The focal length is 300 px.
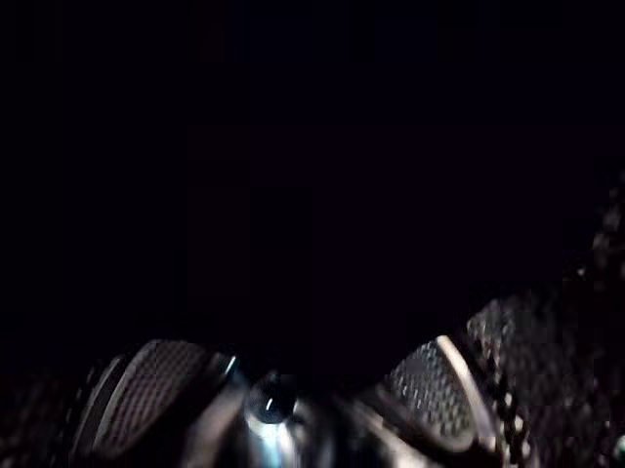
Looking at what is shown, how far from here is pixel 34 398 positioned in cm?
5.9

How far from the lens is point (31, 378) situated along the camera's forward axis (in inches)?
2.26

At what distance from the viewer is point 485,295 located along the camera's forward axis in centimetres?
6.6

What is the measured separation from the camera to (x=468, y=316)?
0.235ft

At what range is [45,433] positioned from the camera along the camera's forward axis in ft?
0.287

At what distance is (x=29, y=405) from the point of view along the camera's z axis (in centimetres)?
6.1

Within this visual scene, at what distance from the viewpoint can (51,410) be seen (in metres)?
0.067

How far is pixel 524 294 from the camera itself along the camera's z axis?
2.60 inches

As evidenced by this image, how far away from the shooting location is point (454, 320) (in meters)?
0.072
